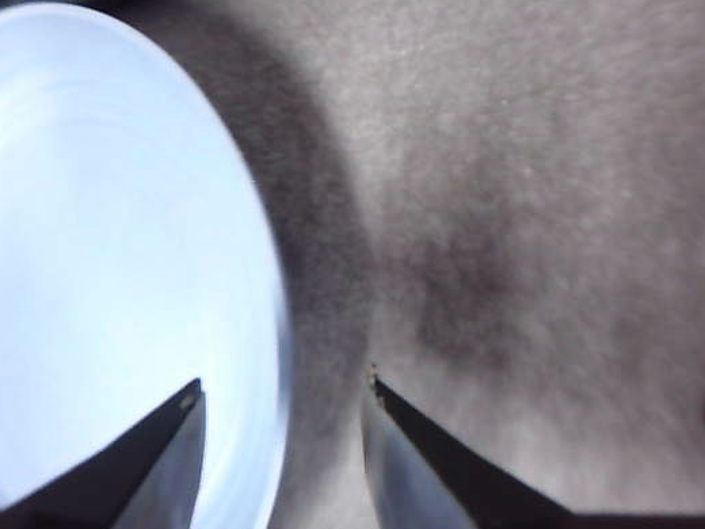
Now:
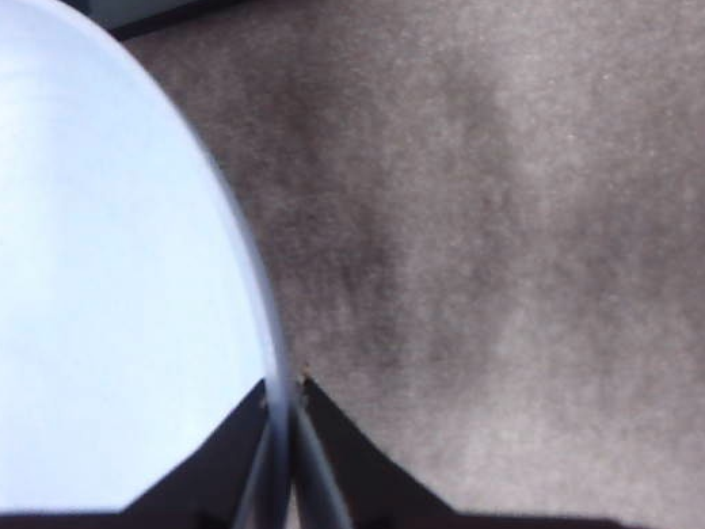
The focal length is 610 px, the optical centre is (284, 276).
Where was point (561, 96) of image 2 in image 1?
[518, 119]
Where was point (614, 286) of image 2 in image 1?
[584, 353]
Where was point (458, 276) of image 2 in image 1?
[403, 331]
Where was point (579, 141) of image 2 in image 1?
[540, 175]
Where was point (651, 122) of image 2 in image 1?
[627, 154]
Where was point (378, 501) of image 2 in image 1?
on the gripper
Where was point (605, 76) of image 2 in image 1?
[570, 95]
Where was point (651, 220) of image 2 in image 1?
[627, 275]
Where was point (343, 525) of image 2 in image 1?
on the gripper
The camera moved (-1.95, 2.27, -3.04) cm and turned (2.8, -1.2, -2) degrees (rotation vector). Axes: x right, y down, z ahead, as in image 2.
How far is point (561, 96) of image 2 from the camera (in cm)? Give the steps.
Match in image 1: (518, 119)
Lens distortion: small
Without the rotation = (518, 119) rotated by (-2.8, 1.2, 2) degrees = (535, 158)
Shift in y = 158 − 96 = 62 px
Pixels from centre = 158 − 276 = -118 px
Depth = (focal length × move down − pixels from centre × move ahead) ÷ shift = (610 × 2.27 − (-118) × (-3.04)) ÷ 62 = (1384.7 − 358.72) ÷ 62 = 1025.98 ÷ 62 = 16.5 cm
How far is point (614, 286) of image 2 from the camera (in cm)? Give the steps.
Match in image 1: (584, 353)
Lens distortion: small
Without the rotation = (584, 353) rotated by (-2.8, 1.2, 2) degrees = (599, 395)
Shift in y = 395 − 286 = 109 px
Pixels from centre = 395 − 276 = 119 px
Depth = (focal length × move down − pixels from centre × move ahead) ÷ shift = (610 × 2.27 − 119 × (-3.04)) ÷ 109 = (1384.7 − (-361.76)) ÷ 109 = 1746.46 ÷ 109 = 16.0 cm
